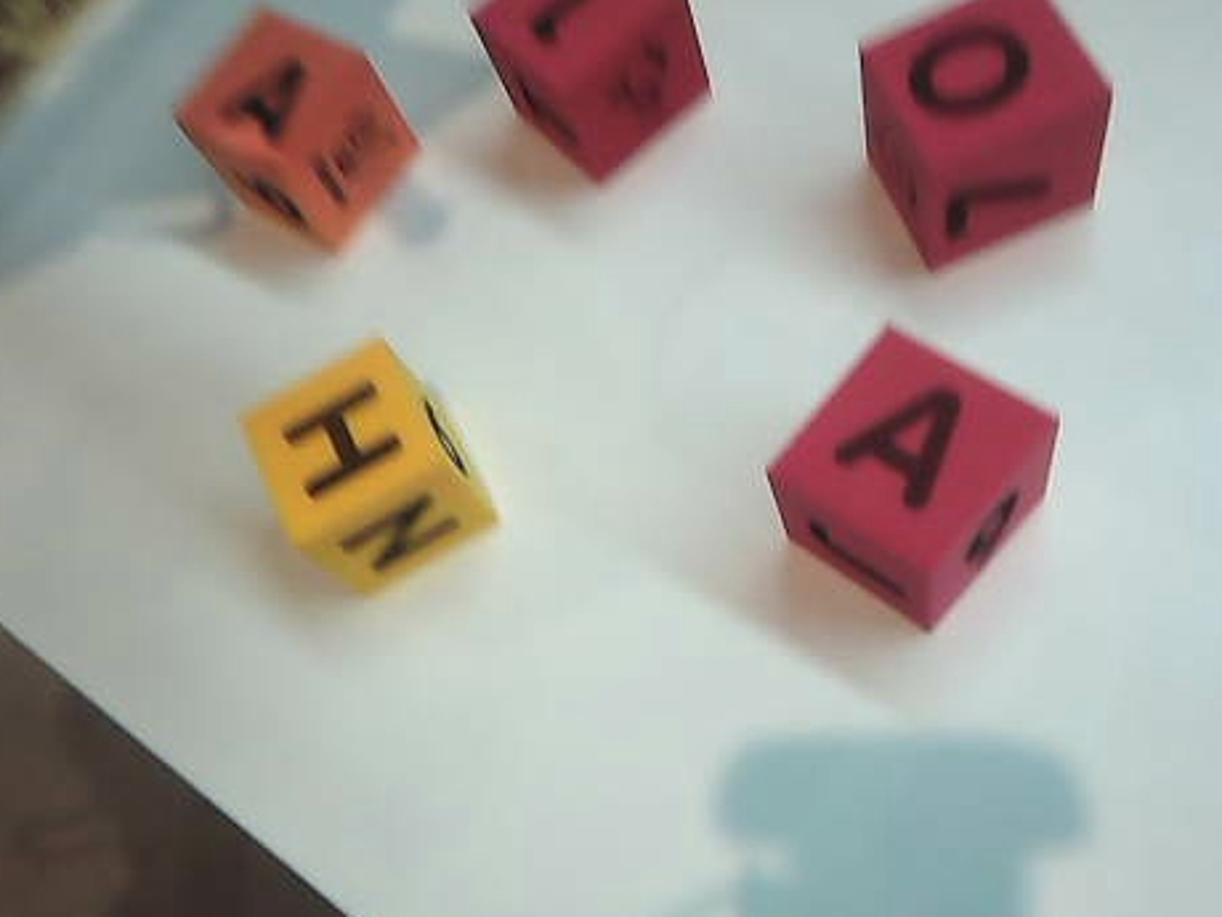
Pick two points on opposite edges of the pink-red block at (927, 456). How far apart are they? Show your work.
Actual size: about 6.3 cm
Edges: (836, 568), (989, 380)
Apparent size = sqrt((989 - 836)^2 + (568 - 380)^2) = 242 px
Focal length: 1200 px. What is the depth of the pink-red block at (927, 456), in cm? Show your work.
Distance = focal length * actual size / apparent size = 1200 * 6.3 / 242 = 31.2 cm
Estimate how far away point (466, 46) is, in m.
0.45
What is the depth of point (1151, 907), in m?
0.30
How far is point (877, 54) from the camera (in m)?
0.34
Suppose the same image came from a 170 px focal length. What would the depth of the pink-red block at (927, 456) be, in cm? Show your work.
Distance = focal length * actual size / apparent size = 170 * 6.3 / 242 = 4.4 cm
